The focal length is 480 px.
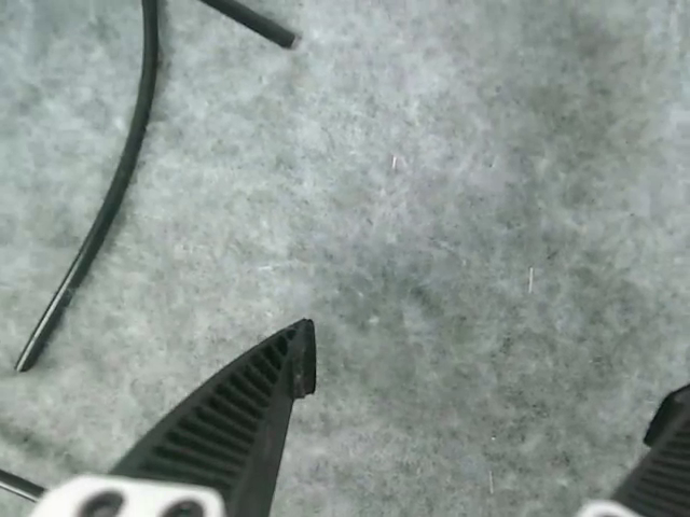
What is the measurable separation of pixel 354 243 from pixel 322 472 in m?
0.07

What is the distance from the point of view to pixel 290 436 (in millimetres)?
138

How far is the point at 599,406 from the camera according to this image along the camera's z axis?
0.473ft

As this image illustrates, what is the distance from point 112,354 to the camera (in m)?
0.13

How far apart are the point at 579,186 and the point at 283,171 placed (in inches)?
3.37

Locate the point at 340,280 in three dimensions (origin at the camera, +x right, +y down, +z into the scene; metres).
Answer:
(-0.004, 0.006, 0.137)

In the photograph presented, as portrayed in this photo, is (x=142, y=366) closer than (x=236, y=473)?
No

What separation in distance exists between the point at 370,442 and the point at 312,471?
1.8 cm

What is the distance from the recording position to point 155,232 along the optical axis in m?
0.13

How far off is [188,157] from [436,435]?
0.10 meters

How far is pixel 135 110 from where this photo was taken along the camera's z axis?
0.425 ft

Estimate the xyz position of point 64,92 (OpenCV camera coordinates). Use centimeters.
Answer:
(-7.7, -4.4, 13.0)

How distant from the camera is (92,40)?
130 mm

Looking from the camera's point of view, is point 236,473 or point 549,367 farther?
point 549,367

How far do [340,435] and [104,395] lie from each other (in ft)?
0.22

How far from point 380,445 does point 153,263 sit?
0.267 feet

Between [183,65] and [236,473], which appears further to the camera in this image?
[183,65]

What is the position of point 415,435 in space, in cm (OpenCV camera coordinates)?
(1.7, 5.1, 14.0)

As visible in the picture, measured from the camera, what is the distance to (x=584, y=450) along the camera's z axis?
0.473ft

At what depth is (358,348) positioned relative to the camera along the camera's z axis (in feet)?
0.45

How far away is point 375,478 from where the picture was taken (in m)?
0.14
